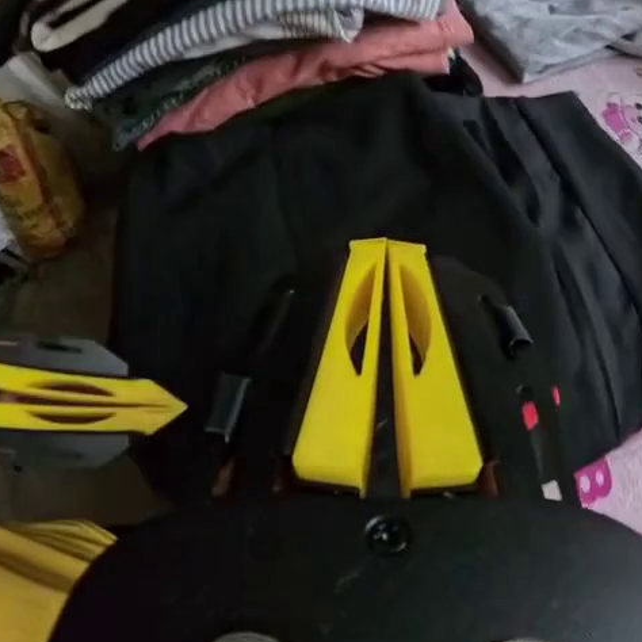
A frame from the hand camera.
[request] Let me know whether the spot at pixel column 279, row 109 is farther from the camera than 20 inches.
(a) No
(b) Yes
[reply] a
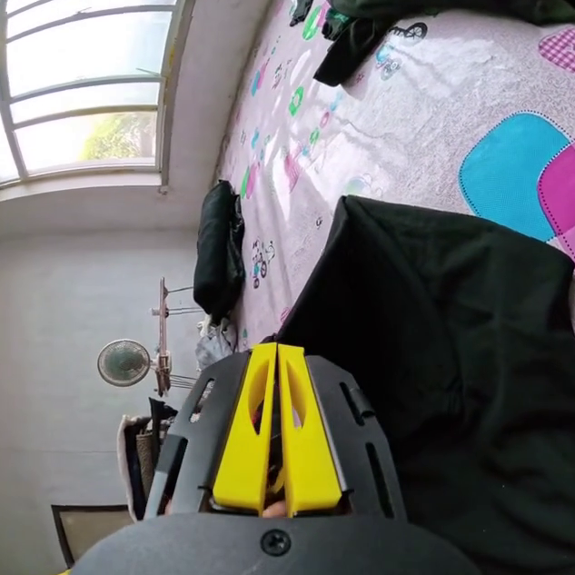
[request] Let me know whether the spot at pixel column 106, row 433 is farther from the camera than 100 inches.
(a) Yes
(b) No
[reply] b
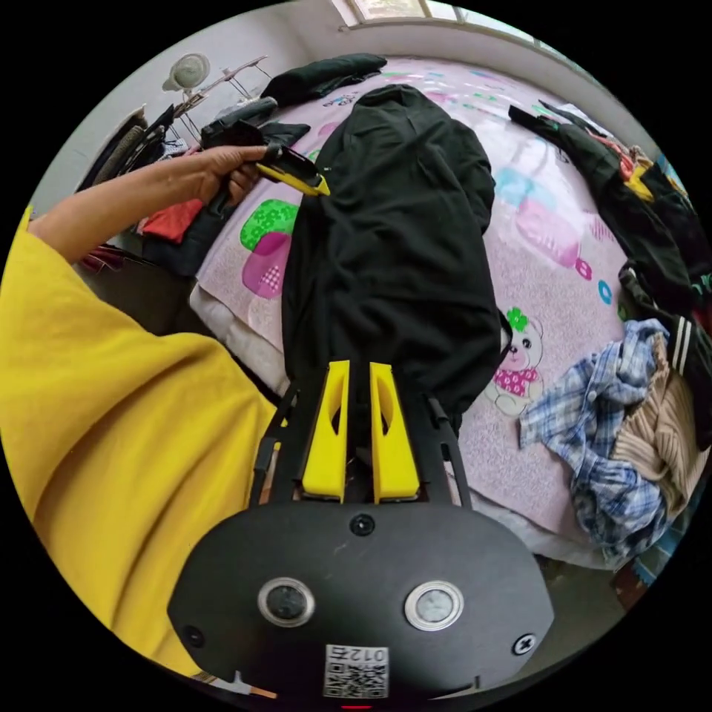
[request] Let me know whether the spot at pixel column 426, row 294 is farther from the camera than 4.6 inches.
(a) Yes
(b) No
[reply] a
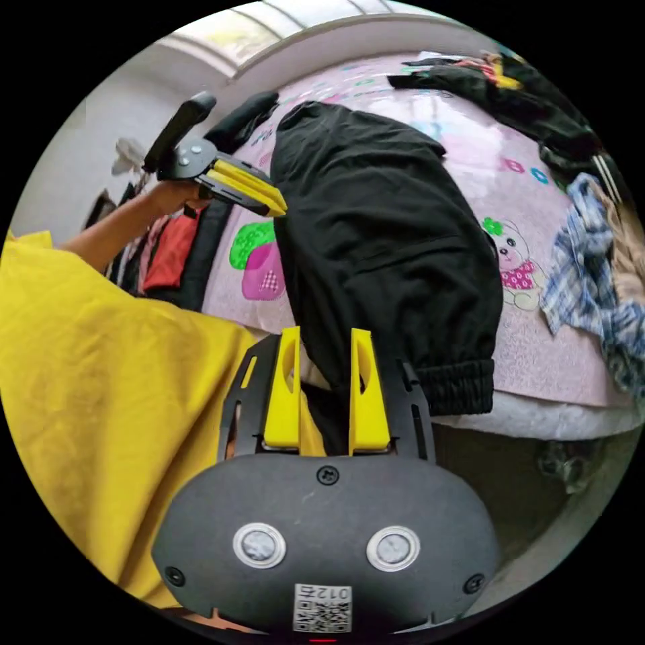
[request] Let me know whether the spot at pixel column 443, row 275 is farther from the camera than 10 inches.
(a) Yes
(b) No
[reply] b
